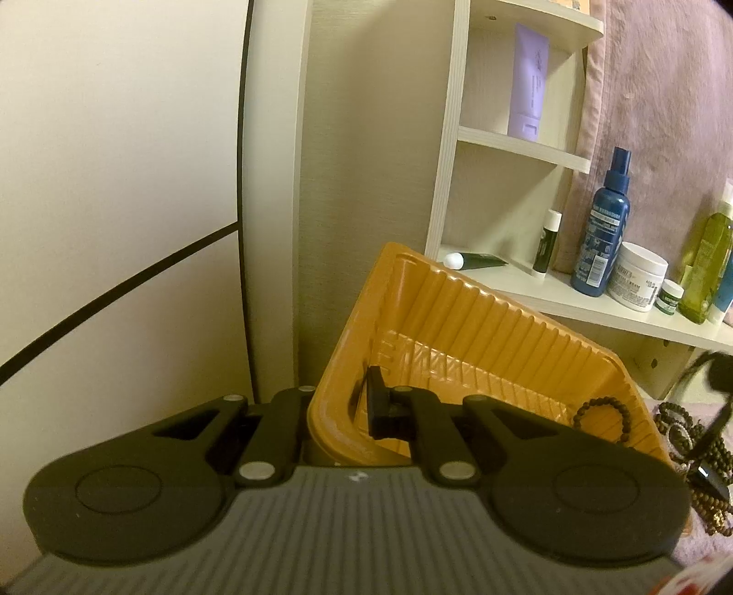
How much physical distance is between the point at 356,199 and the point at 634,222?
0.325m

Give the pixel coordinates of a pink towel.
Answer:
[664,92]

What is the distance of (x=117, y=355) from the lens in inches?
8.44

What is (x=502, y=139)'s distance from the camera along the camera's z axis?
22.8cm

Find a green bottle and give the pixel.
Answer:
(705, 270)

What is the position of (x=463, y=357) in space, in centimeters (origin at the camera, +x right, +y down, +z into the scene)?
(9.0, 5.6, 27.5)

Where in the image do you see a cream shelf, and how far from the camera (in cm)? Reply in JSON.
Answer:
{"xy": [595, 306], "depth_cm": 26.9}

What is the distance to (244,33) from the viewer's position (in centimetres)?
26.8

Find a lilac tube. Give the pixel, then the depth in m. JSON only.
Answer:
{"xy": [529, 82], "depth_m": 0.224}

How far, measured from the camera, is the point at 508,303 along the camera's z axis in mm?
259

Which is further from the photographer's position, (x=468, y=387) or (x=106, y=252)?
(x=468, y=387)

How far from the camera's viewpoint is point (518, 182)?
0.319m

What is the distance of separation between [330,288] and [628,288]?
35.9 centimetres

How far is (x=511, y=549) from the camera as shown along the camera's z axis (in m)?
0.037

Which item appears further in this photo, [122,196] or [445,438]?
[122,196]

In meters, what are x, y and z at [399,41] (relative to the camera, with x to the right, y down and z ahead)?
(0.044, -0.265, 0.289)

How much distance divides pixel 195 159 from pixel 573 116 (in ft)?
1.242

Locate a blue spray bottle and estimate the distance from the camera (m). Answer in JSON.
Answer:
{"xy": [601, 233], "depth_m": 0.263}

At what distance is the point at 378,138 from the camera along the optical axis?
34.6 centimetres

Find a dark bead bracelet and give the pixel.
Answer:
(600, 413)

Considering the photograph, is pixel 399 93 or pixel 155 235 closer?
pixel 155 235

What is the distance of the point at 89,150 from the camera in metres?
0.156

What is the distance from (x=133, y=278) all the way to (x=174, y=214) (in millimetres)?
69
